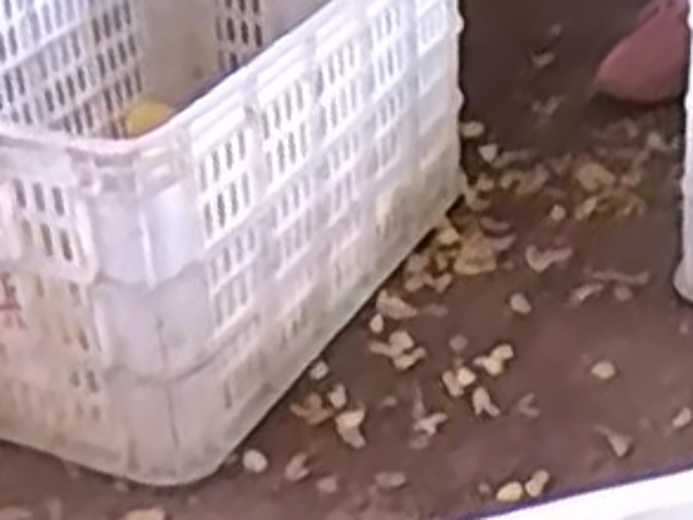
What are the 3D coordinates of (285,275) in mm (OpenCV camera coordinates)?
(-47, 11, 1211)

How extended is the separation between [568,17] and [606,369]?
60.0 cm

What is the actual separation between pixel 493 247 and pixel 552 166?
0.452 ft

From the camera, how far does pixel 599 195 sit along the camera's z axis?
147.1cm

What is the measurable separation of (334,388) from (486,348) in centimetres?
13.2

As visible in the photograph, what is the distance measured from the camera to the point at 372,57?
4.088 feet

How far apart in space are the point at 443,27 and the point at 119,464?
482 millimetres

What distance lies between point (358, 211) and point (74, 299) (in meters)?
0.293

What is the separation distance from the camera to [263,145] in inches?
44.85

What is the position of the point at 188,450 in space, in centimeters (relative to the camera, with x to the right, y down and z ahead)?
(-11.3, 13.5, 112.5)

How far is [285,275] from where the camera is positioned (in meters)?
1.211

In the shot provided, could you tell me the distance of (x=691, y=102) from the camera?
1.230 m

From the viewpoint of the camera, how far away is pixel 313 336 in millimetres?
1274

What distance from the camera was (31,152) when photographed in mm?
1030

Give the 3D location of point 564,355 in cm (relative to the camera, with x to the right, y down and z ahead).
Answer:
(17.4, 7.6, 126.7)

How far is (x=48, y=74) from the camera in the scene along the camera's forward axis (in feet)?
4.694

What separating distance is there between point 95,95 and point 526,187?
0.424 metres

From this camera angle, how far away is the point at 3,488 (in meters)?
1.153
